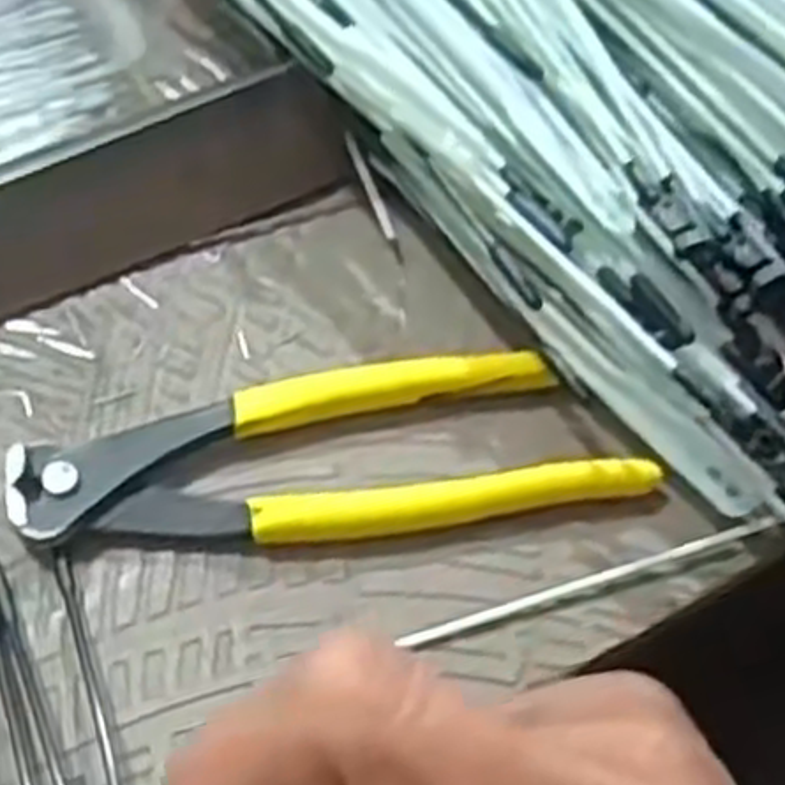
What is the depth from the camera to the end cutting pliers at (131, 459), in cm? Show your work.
Edge pixels: (5, 475), (558, 382)
Physical size across the view ~ 15.1 cm
Apparent size = sqrt((558 - 5)**2 + (475 - 382)**2) = 561 px
Focal length ~ 1230 px
Distance from the camera = focal length * physical size / apparent size = 1230 * 15.1 / 561 = 33.1 cm
